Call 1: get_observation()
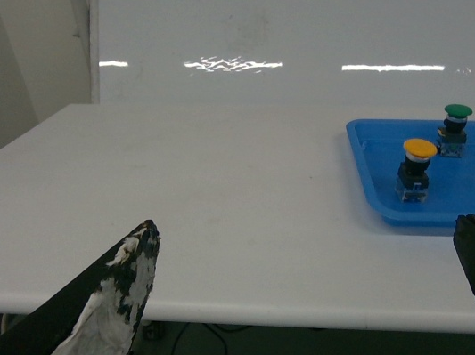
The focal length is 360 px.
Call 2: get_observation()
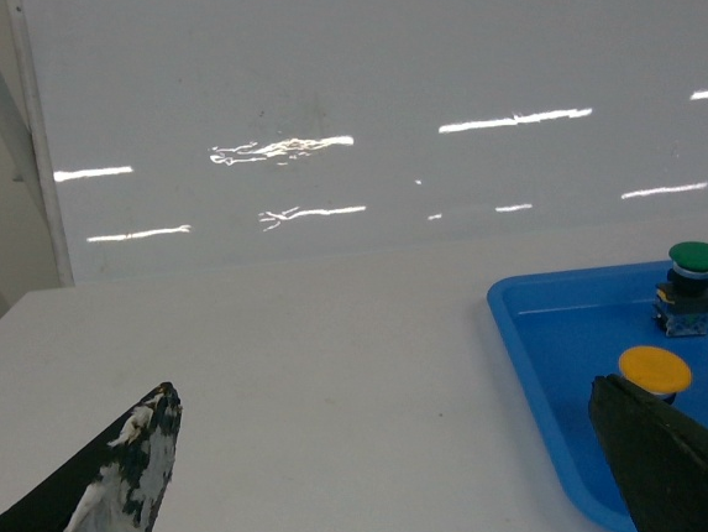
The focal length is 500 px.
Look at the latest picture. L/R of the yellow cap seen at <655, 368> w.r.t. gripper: Right.
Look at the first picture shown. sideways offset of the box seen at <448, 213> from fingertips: 185 millimeters to the right.
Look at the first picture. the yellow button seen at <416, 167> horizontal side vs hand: Right.
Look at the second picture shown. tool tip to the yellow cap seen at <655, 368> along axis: 160 millimeters.
